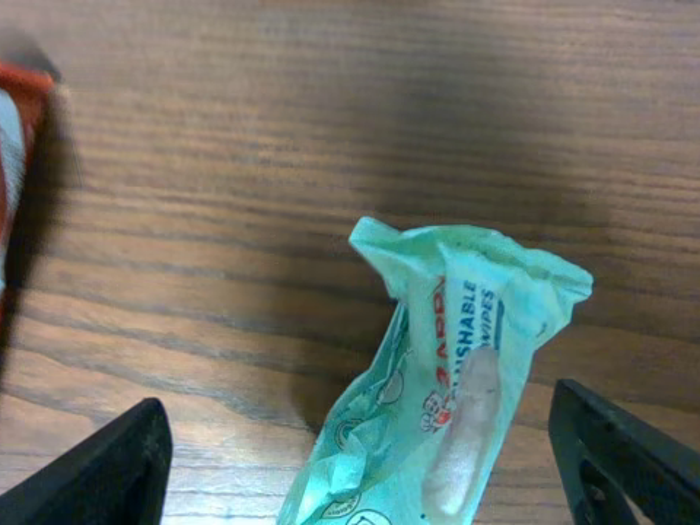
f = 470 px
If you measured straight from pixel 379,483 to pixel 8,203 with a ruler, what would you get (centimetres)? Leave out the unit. 14.0
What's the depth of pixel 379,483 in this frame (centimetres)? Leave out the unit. 12.4
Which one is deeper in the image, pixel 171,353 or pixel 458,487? pixel 171,353
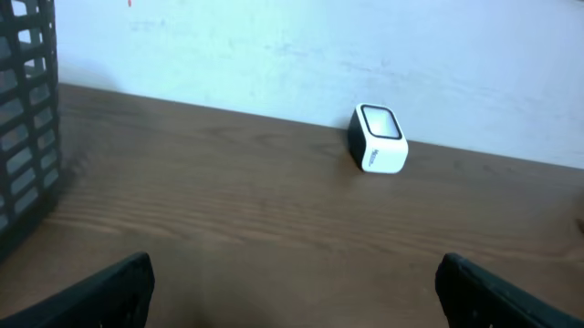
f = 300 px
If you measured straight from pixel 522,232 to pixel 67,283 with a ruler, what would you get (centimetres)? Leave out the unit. 63.6
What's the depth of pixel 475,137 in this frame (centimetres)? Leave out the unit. 72.2
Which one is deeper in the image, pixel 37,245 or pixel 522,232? pixel 522,232
